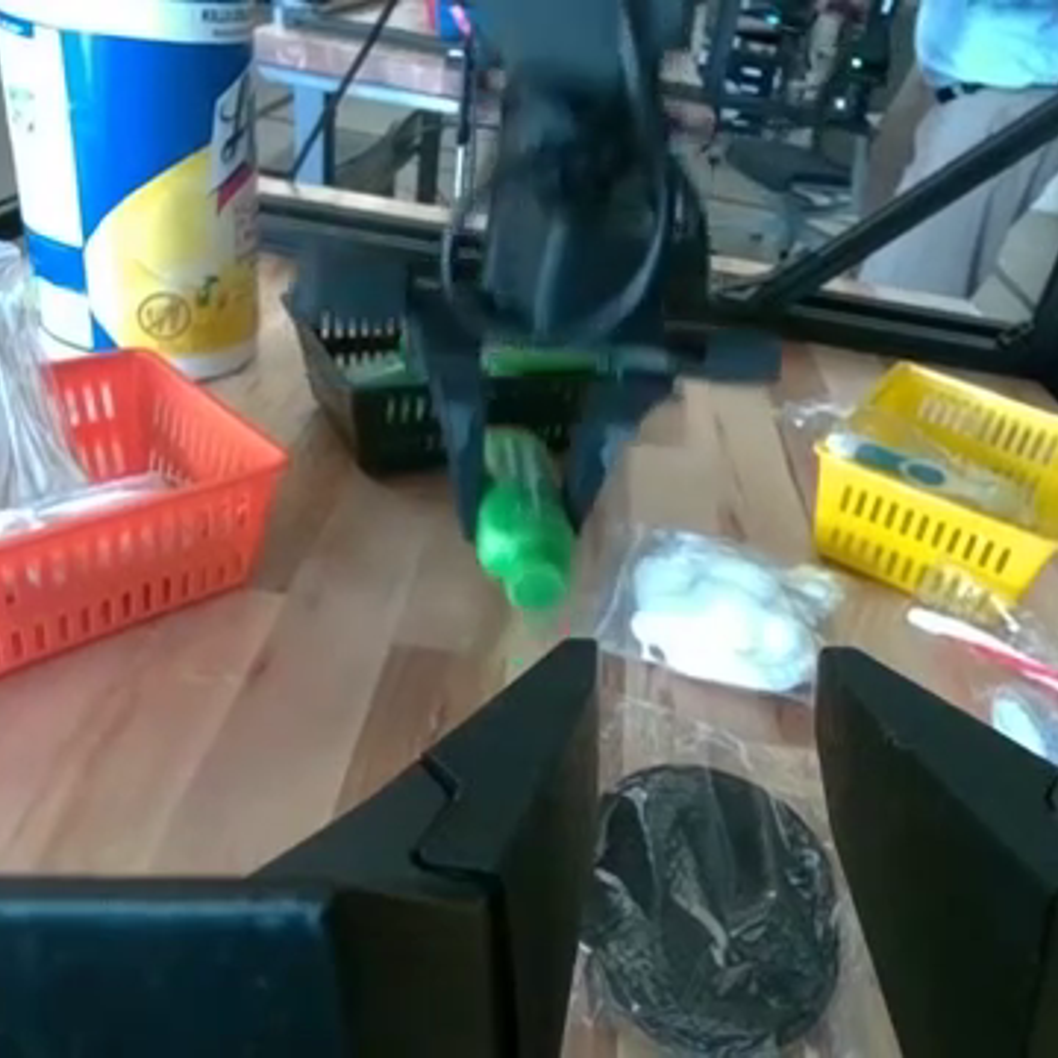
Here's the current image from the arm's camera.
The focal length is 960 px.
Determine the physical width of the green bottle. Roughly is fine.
4 cm
